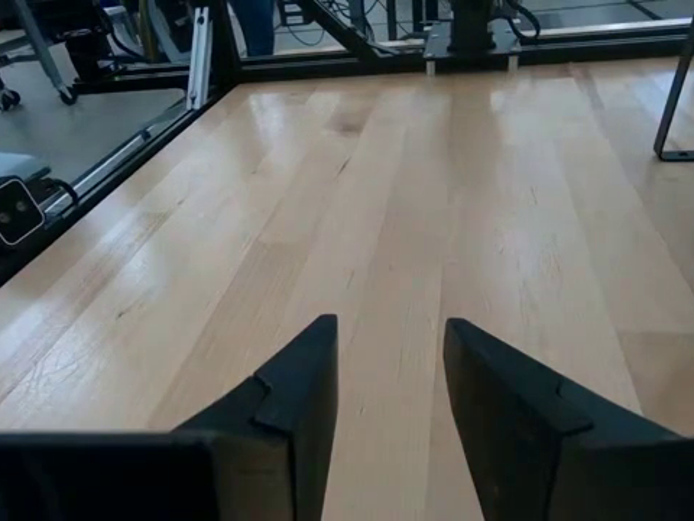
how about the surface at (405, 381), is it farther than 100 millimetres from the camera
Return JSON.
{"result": true}
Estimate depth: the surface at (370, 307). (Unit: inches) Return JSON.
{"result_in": 11.3}
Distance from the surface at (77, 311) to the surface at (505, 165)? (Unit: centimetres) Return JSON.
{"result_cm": 35.3}
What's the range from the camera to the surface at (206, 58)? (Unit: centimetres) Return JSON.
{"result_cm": 66.5}
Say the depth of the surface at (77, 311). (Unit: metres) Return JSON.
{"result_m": 0.321}
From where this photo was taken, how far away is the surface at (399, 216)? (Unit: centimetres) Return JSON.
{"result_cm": 36.5}
